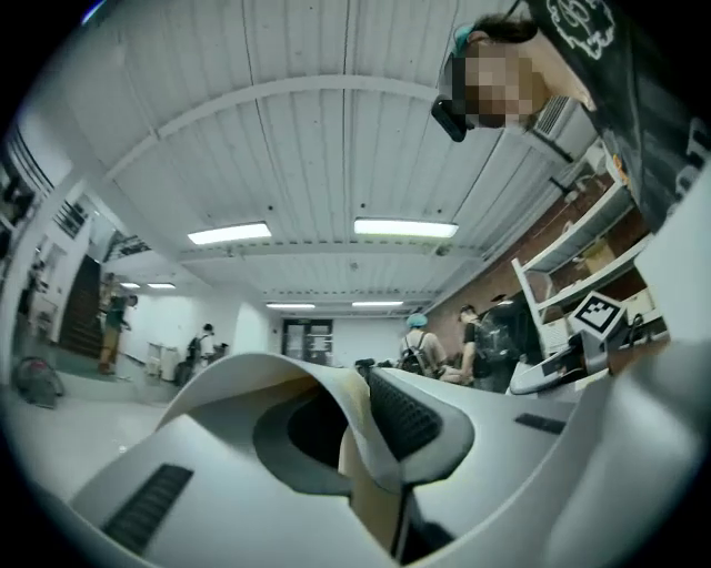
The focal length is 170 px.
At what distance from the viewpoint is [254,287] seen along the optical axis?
4.178 metres

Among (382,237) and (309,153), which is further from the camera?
(382,237)

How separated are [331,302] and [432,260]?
2.838 m

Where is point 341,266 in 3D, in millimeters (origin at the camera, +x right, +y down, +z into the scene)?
(-355, -416, 3396)

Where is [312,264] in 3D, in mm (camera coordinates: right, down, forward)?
(-925, -452, 3276)

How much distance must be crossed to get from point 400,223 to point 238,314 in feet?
12.978

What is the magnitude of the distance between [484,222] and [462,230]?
1.261 ft

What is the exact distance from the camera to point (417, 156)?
144.4 centimetres

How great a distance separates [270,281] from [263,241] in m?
1.556

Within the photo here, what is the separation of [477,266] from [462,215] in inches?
53.83

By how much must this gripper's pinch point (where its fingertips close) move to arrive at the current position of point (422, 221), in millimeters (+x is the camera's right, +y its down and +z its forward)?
(718, -807, 1670)

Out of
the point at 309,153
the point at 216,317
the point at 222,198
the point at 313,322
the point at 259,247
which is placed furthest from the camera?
the point at 313,322

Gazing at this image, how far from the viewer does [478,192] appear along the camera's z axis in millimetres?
1750

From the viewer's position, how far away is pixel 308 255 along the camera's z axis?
8.874 ft

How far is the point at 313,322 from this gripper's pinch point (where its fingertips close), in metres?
5.232

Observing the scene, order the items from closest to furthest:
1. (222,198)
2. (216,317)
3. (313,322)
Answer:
(222,198) < (216,317) < (313,322)

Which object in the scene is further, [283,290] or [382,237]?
[283,290]

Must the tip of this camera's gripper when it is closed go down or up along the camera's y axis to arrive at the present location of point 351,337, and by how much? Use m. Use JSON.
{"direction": "down", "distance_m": 1.500}

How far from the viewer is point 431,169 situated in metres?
1.554

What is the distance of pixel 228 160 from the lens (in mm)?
1292

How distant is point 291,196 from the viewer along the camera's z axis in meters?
1.864

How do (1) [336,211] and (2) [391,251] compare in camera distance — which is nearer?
(1) [336,211]

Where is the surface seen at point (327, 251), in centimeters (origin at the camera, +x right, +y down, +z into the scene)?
(-51.3, -58.0, 264.8)

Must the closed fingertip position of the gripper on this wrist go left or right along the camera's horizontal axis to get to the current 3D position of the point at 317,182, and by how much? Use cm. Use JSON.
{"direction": "left", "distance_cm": 48.9}

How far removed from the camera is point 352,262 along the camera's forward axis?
3242 mm

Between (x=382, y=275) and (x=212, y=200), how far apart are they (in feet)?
11.079

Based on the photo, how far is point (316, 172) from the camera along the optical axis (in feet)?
5.269
